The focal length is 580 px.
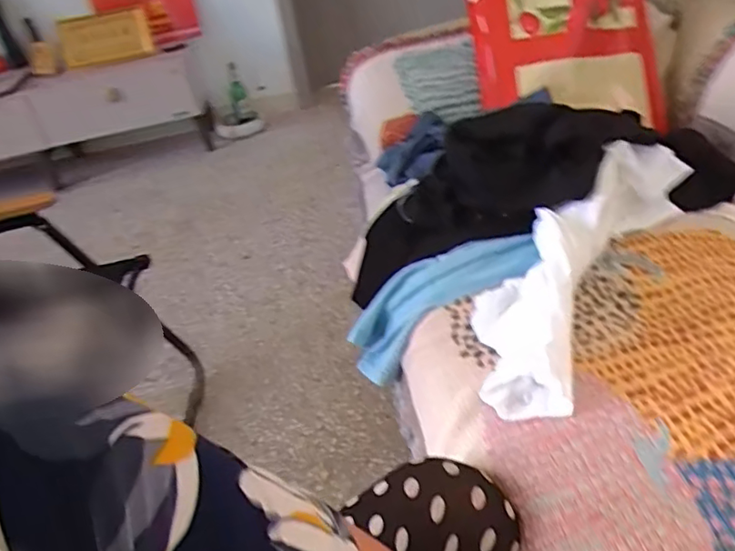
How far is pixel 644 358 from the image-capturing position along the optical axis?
611 mm

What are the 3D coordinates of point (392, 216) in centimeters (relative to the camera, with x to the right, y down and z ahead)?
(3.9, -9.2, 91.3)

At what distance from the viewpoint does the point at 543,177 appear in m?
0.772

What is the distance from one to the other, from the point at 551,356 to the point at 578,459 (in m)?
0.101

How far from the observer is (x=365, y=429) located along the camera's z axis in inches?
45.86

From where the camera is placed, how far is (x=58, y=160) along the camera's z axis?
2269mm

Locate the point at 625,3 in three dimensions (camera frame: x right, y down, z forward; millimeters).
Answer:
(437, -462, 989)

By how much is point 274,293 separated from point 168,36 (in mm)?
1312

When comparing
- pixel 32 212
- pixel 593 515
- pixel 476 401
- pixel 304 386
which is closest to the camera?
pixel 593 515

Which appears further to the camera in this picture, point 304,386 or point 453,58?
point 304,386

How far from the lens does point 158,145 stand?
243.4 cm

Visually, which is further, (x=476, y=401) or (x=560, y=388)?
(x=476, y=401)

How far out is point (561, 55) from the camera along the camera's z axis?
1014 mm

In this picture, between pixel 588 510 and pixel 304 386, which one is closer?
pixel 588 510

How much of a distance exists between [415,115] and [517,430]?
2.261 feet

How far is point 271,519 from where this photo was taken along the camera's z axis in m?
0.231

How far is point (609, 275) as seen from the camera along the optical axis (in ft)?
2.388

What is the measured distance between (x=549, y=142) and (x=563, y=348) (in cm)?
30.5

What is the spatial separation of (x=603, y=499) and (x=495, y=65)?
75.9 centimetres

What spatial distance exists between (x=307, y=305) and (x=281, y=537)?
1.273 metres

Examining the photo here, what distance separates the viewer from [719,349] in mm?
607

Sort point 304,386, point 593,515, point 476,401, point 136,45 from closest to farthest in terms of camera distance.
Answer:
point 593,515 < point 476,401 < point 304,386 < point 136,45

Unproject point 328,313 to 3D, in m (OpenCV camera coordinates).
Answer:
(-0.096, 0.094, 1.450)
